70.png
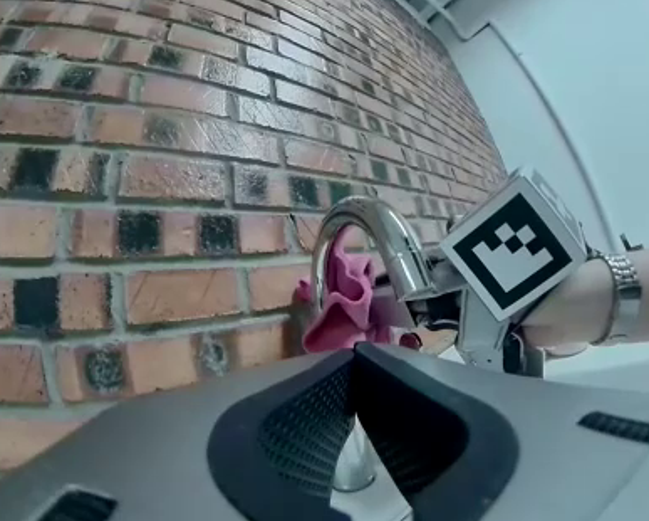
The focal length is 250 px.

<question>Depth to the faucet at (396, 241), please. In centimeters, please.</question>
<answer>The faucet at (396, 241) appears at a camera distance of 13.1 centimeters.</answer>
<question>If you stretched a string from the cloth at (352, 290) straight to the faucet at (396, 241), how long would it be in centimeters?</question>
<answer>Taking depth into account, the cloth at (352, 290) and the faucet at (396, 241) are 10.0 centimeters apart.</answer>
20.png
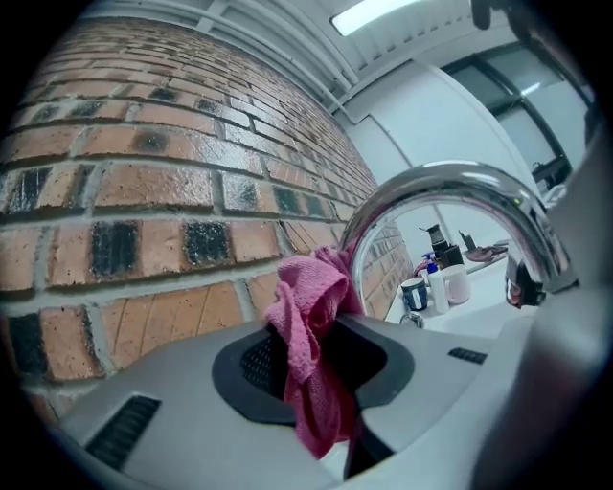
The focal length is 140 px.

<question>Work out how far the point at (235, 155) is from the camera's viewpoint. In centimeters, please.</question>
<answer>From the lens, the point at (235, 155) is about 16.8 centimeters away.</answer>
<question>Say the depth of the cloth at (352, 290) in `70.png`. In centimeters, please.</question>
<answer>The range from the camera to the cloth at (352, 290) in `70.png` is 22.3 centimeters.</answer>
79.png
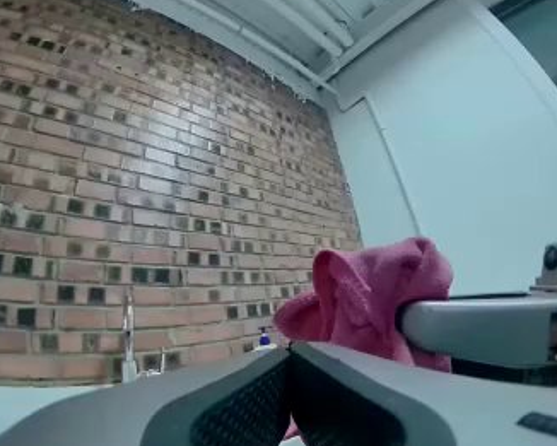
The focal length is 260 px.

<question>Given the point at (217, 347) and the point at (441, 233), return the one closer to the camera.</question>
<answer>Of the point at (217, 347) and the point at (441, 233), the one in front from the camera's view is the point at (217, 347).</answer>
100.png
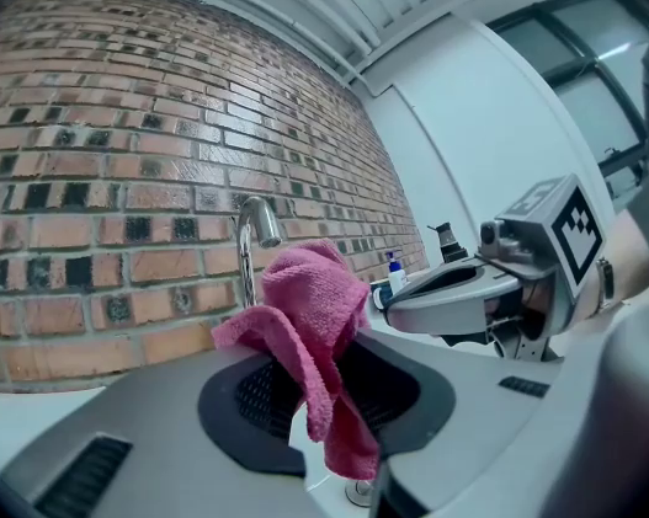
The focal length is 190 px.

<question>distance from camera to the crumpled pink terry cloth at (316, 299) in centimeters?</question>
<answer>Measured from the camera, the crumpled pink terry cloth at (316, 299) is 9.5 centimeters away.</answer>
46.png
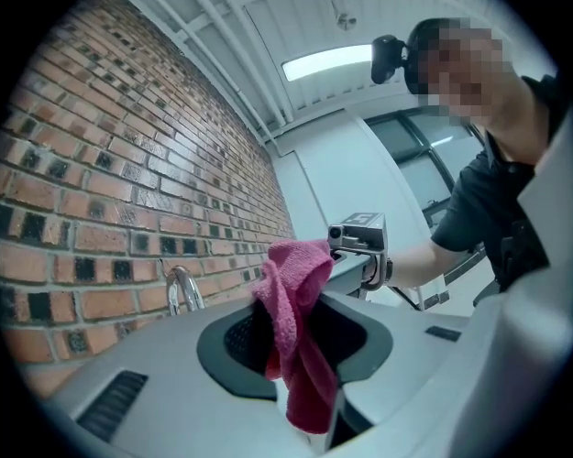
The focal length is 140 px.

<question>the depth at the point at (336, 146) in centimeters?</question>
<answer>From where the picture was taken, the point at (336, 146) is about 154.5 centimeters away.</answer>
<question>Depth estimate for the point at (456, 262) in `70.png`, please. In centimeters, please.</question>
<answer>The picture puts the point at (456, 262) in `70.png` at a depth of 13.9 centimeters.</answer>
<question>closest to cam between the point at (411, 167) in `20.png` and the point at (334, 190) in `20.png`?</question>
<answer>Looking at the point at (411, 167) in `20.png` and the point at (334, 190) in `20.png`, what sits nearer the lens is the point at (334, 190) in `20.png`.</answer>
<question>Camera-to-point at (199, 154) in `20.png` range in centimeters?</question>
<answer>Measured from the camera, the point at (199, 154) in `20.png` is 12.9 centimeters away.</answer>
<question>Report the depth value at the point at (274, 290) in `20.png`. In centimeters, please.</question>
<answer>The camera is separated from the point at (274, 290) in `20.png` by 14.7 centimeters.</answer>
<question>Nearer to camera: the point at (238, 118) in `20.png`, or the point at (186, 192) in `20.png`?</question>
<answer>Between the point at (186, 192) in `20.png` and the point at (238, 118) in `20.png`, the nearer to the camera turns out to be the point at (186, 192) in `20.png`.</answer>
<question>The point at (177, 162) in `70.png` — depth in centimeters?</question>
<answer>The point at (177, 162) in `70.png` sits 25.0 centimeters from the camera.</answer>
